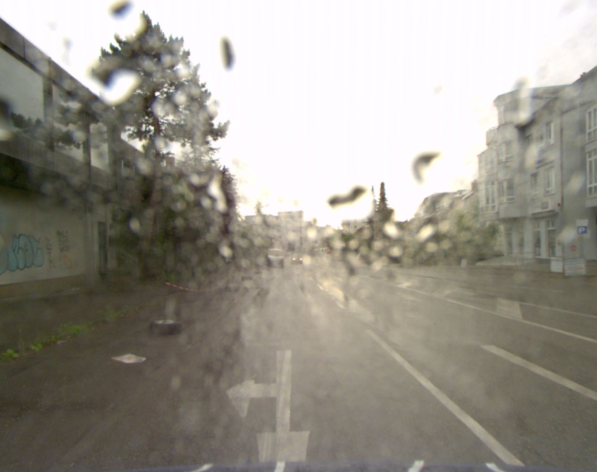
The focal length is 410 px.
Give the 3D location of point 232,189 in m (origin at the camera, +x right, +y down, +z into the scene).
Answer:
(-4.82, -3.30, 29.47)

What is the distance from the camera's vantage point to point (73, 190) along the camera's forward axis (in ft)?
45.7

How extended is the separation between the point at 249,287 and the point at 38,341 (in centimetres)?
1257

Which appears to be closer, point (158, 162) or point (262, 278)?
point (158, 162)

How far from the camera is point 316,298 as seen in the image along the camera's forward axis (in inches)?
569

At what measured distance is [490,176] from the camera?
33016 millimetres

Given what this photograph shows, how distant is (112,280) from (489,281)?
16749mm

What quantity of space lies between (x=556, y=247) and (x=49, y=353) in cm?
2786

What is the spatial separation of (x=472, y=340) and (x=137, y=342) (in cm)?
614

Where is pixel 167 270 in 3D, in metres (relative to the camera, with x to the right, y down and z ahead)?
(-7.32, 1.93, 22.44)

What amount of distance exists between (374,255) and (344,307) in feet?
166

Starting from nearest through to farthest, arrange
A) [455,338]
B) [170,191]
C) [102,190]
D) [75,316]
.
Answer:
[455,338], [75,316], [102,190], [170,191]

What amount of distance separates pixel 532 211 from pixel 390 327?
80.0 ft

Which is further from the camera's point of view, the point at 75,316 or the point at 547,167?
the point at 547,167

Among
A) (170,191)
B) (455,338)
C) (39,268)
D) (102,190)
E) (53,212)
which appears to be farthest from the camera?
(170,191)

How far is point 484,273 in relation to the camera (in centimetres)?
2454

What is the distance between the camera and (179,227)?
21939mm

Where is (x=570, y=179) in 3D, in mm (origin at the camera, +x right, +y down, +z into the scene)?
(15419, -3160, 24110)

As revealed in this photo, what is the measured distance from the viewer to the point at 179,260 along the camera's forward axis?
79.3ft

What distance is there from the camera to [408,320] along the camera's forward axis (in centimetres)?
948

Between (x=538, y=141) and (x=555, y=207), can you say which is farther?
(x=538, y=141)

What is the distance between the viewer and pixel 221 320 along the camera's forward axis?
10.2m

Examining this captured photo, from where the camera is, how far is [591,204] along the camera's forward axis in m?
23.1
